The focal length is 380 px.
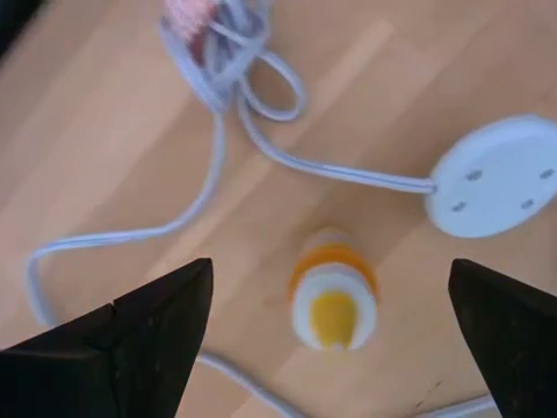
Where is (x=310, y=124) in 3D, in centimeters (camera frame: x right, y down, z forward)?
(1.8, -4.7, 21.0)

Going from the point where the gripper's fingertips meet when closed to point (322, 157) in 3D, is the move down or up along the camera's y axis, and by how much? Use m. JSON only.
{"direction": "up", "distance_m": 0.049}

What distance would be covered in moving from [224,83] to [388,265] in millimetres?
129

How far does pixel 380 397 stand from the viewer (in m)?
0.214

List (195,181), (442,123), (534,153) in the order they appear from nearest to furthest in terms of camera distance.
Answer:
(534,153), (442,123), (195,181)

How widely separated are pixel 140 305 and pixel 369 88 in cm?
17.3

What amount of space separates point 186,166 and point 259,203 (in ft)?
0.157

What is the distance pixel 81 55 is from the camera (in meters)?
0.225

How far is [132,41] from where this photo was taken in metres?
0.220

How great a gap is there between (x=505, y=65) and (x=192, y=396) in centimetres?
26.1

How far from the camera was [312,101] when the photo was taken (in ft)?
0.684

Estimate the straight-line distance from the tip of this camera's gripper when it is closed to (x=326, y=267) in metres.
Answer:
0.051

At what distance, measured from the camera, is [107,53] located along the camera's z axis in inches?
8.77

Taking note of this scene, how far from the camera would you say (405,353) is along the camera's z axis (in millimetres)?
210

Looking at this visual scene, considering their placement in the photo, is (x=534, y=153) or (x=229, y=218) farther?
(x=229, y=218)

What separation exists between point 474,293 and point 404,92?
141mm

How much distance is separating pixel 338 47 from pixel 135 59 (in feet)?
0.381

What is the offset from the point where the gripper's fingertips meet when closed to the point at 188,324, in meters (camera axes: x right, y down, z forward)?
(-0.037, 0.006, -0.020)

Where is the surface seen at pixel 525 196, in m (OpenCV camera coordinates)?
(0.121, -0.006, 0.176)

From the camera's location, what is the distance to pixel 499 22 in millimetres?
193

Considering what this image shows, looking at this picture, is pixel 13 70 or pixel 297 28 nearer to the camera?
pixel 297 28

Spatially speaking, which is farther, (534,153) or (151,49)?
(151,49)

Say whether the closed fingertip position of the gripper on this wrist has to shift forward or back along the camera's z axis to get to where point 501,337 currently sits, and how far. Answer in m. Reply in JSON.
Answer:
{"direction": "back", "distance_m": 0.028}

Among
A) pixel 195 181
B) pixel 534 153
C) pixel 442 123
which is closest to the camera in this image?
pixel 534 153

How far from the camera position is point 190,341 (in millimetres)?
91

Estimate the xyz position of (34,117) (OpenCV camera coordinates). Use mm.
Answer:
(-145, -54, 231)

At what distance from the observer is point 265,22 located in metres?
0.184
